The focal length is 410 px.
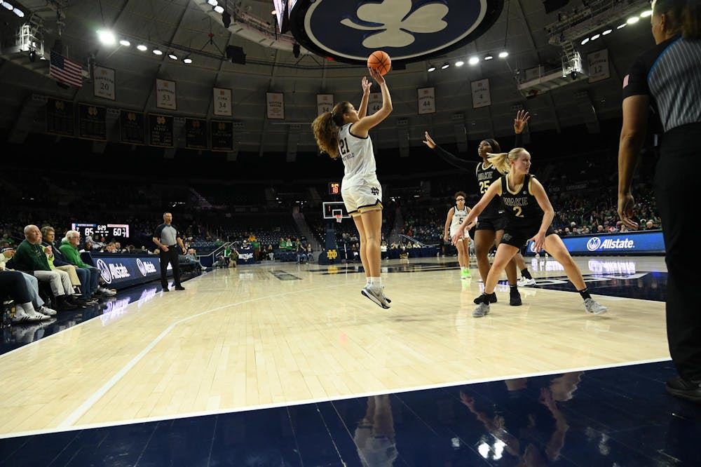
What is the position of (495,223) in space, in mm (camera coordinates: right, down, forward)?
(1820, -128, 5098)

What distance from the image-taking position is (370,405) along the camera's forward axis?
1.68 meters

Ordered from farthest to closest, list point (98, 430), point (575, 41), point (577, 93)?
point (577, 93), point (575, 41), point (98, 430)

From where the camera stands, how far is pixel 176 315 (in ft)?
15.8

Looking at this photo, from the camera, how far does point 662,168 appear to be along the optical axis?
169cm

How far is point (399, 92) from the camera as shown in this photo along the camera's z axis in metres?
25.5

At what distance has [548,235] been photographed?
4023 millimetres

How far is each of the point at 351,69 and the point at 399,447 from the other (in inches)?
950

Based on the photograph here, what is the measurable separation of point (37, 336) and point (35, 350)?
78 centimetres

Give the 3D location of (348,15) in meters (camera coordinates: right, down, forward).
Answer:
(-0.04, -4.42, 8.20)

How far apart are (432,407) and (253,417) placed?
0.71 metres

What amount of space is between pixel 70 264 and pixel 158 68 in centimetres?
1887

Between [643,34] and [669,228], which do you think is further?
[643,34]

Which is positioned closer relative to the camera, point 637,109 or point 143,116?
point 637,109

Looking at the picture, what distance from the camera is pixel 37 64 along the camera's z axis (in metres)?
15.2

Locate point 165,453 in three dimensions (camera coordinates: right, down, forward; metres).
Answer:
(-0.61, 0.72, 1.32)

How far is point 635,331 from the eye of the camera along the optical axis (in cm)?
287

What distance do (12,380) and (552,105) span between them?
28.8 m

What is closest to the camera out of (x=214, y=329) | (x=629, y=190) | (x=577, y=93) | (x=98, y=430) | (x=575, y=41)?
(x=98, y=430)

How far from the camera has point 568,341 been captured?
2656mm

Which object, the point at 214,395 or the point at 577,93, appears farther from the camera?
the point at 577,93

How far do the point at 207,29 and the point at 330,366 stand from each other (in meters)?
21.5

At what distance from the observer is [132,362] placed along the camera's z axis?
2654 mm
